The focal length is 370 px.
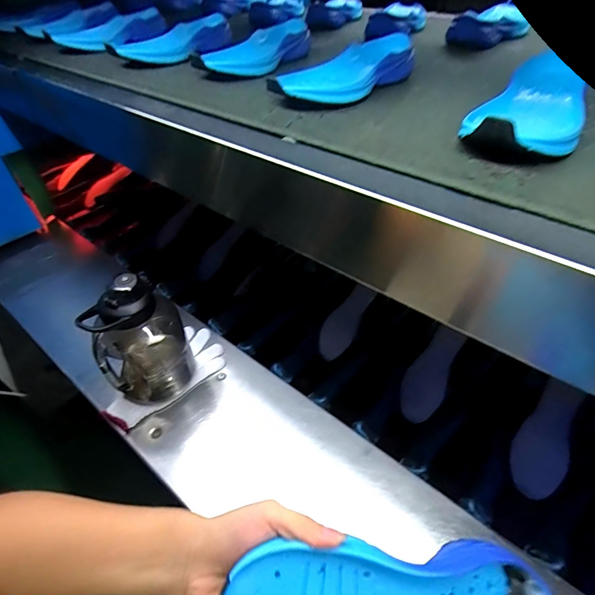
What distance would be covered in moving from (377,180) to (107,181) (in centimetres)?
119.7

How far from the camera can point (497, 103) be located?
376 mm

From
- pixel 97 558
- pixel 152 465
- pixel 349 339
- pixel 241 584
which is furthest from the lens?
pixel 349 339

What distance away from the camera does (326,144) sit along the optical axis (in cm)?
37.3

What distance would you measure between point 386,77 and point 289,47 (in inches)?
8.99

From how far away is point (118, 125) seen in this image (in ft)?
2.04

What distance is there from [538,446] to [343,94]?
592mm

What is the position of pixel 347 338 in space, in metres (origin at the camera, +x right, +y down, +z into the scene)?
(0.102, 0.083, 0.747)

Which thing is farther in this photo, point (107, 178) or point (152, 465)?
point (107, 178)

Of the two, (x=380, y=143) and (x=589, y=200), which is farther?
(x=380, y=143)

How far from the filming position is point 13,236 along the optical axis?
931 millimetres

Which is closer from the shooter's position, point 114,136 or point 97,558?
point 97,558

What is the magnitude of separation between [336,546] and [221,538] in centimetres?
7.8

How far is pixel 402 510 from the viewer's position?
501mm

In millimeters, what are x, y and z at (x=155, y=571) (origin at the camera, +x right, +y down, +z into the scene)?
(-98, 188, 255)

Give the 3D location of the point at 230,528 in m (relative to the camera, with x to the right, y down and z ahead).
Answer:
(-0.046, 0.158, 0.254)

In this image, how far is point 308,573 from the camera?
0.812 ft

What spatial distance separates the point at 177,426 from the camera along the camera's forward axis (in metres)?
0.61

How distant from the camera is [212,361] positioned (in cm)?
68.7

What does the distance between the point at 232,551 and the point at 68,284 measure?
34.00 inches

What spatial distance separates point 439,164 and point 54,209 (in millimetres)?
1220

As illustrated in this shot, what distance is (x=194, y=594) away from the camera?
0.25 m

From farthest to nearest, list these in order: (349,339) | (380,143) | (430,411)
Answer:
(349,339) > (430,411) > (380,143)
